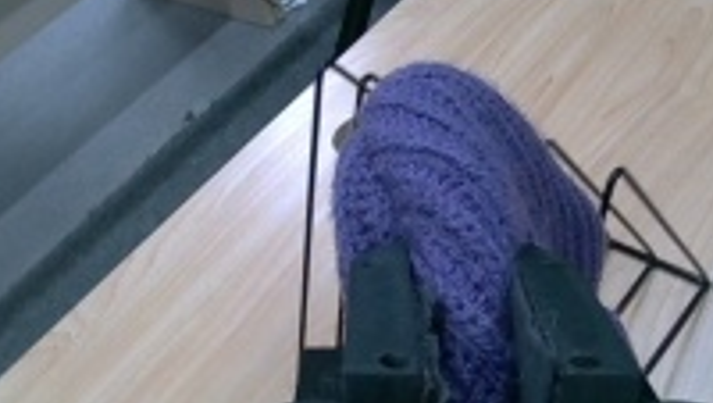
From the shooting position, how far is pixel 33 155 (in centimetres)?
171.2

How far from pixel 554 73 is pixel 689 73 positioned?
0.10m

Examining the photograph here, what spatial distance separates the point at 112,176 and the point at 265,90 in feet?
1.19

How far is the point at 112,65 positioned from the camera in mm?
1882

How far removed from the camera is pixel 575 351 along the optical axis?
0.08m

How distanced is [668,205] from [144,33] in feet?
5.53

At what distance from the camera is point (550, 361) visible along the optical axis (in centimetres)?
7.8

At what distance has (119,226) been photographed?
1487mm

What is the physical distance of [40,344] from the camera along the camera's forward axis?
0.53 meters

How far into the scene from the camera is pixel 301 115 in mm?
633

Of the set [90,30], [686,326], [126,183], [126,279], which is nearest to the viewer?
[686,326]

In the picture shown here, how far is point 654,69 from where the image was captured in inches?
22.33

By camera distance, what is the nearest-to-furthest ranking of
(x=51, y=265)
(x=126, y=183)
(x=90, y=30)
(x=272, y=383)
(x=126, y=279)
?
(x=272, y=383) < (x=126, y=279) < (x=51, y=265) < (x=126, y=183) < (x=90, y=30)

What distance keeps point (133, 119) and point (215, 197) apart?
1.19m

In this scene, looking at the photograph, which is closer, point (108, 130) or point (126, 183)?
point (126, 183)

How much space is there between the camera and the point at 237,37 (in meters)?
1.83

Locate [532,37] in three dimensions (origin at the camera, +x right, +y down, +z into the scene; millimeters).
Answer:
(142, -130, 626)

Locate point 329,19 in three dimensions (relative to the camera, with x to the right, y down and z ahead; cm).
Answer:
(-5.9, -41.1, 179.5)

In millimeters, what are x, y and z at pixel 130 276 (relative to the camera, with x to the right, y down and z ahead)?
(-163, 55, 557)

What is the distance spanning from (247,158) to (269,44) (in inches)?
47.90

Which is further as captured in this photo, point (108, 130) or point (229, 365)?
point (108, 130)

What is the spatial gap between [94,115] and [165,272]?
1.30 m

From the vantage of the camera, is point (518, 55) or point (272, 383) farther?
point (518, 55)
